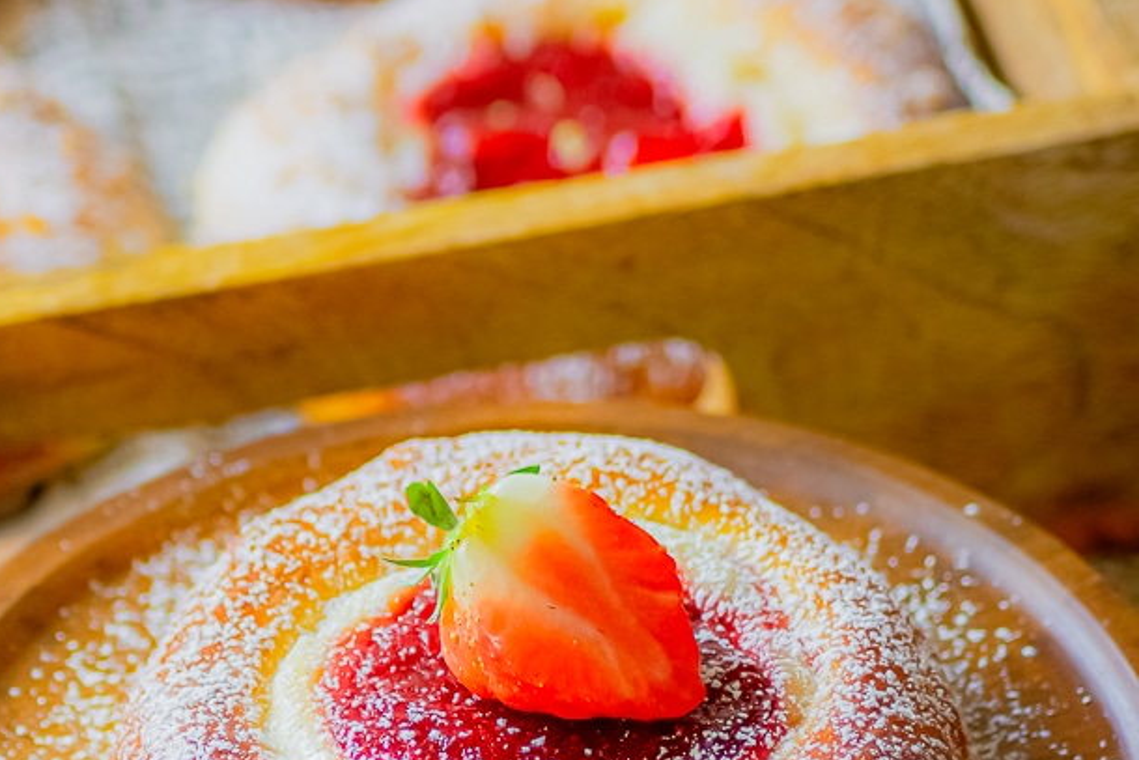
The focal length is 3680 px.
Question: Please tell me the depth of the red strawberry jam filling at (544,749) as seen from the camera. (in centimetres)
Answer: Around 47.3 cm.

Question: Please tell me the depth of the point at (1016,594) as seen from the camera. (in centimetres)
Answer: Around 52.7 cm.

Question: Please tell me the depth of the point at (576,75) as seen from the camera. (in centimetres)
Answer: Around 71.7 cm.

